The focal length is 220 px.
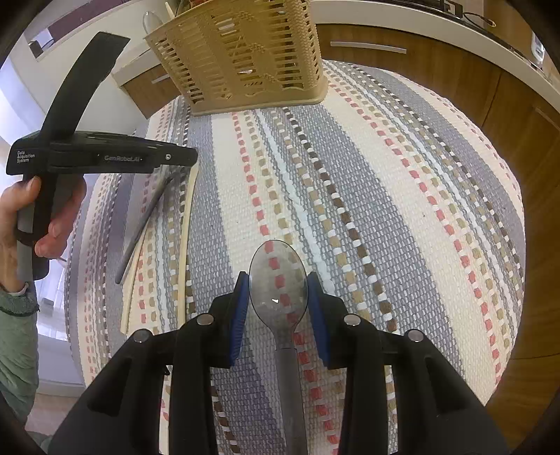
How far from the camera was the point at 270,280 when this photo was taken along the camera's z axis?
0.441 ft

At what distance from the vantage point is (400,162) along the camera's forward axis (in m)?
0.149

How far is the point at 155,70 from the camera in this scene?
38.7 cm

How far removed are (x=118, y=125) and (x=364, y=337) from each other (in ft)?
2.518

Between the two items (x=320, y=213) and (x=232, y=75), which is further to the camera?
(x=232, y=75)

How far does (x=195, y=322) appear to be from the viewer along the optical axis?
0.243 feet

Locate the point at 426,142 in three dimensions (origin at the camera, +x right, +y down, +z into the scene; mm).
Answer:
(134, -78, 152)

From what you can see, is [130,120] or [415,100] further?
[130,120]

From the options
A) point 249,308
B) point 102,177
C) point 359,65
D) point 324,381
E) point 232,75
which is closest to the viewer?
point 324,381

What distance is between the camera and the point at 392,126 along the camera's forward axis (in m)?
0.167

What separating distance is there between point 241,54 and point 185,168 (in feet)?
0.440

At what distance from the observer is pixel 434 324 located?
0.320 ft

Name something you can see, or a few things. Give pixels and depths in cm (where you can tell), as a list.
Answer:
- clear spoon (278, 280)
- basket (245, 59): 16.6 cm
- striped cloth (402, 196): 13.8 cm

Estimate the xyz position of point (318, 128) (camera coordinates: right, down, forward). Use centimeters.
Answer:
(3.7, -9.3, 18.5)

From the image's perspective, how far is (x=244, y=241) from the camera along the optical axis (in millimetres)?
154

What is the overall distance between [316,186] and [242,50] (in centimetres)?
15.5

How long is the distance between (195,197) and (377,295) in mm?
167

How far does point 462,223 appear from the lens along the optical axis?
116mm
